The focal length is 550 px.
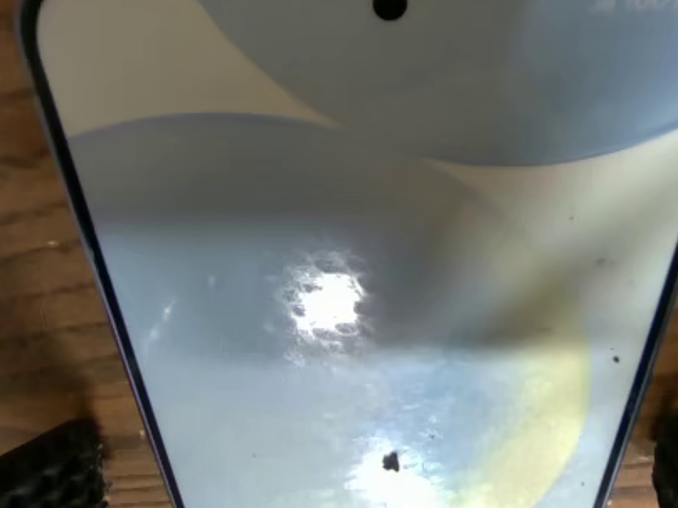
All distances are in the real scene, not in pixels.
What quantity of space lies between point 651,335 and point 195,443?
0.071m

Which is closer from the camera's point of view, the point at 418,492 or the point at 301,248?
the point at 301,248

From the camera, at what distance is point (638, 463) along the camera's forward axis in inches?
3.97

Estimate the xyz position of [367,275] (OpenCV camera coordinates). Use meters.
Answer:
(0.004, 0.003, 0.071)

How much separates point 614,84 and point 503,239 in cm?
2.1

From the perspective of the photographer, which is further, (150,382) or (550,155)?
(150,382)

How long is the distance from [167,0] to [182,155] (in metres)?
0.016

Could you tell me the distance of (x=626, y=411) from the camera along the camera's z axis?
8.3cm

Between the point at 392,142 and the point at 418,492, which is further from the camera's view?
the point at 418,492

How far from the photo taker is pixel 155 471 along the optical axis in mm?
103

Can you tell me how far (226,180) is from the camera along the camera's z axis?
0.064 m

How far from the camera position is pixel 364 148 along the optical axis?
62mm

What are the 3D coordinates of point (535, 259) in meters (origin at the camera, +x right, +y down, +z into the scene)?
(0.025, 0.001, 0.069)

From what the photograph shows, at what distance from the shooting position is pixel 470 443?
8.7 cm

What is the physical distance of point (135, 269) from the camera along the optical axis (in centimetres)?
7.1

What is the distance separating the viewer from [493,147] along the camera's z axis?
0.061 metres

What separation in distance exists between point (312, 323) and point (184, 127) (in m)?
0.030

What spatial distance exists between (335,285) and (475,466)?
0.043 metres

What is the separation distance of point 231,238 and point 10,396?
0.055 m

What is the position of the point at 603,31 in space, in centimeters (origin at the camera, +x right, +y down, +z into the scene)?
(2.7, -2.3, 5.4)

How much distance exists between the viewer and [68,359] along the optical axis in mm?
89
